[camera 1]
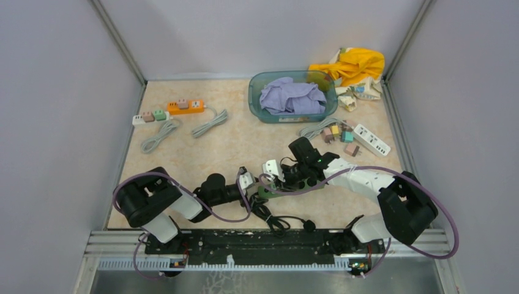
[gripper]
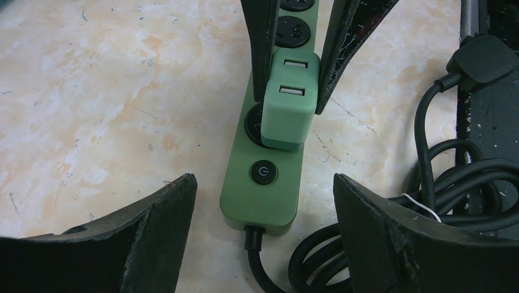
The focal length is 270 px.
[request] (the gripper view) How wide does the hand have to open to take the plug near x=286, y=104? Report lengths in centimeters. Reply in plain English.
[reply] I'd estimate 2.5cm.
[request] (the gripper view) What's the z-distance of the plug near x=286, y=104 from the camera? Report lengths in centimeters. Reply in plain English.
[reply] It's 12.5cm away.
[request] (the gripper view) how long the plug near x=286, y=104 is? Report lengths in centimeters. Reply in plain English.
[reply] It's 5.6cm long.
